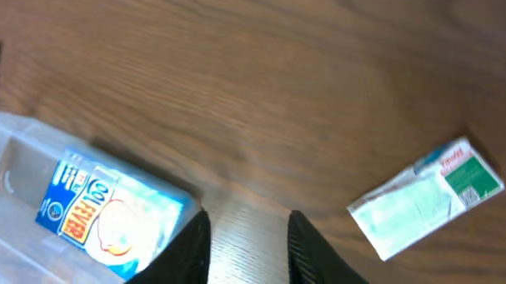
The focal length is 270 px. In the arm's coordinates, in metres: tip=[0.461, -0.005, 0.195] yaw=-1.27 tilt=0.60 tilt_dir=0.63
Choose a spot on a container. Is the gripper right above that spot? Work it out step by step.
Container: at (47, 171)
Going straight down, the gripper lands at: (291, 190)
Gap right in the picture ≈ -0.333 m
Gap up in the picture ≈ 0.017 m
Picture right, in the arm's axes = (cos(yaw), sin(yaw)) = (cos(-1.27), sin(-1.27)) = (0.296, -0.955)
Picture up, in the arm's axes = (-sin(yaw), cos(yaw)) = (0.955, 0.296)
Move = gap right × picture right + gap up × picture up = -0.333 × (0.296, -0.955) + 0.017 × (0.955, 0.296) = (-0.082, 0.323) m
Goal = tip + move = (0.461, -0.005) + (-0.082, 0.323) = (0.379, 0.318) m
Length of the move = √((-0.082)² + 0.323²) = 0.333 m
Lined up (within 0.02 m)? 0.333 ≥ 0.02, so no
